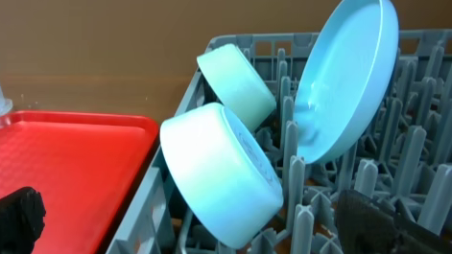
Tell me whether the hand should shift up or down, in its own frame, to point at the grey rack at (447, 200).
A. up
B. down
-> B
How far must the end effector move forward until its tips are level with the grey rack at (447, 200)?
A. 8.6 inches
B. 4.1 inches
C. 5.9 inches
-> B
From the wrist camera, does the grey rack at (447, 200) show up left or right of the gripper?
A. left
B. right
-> B
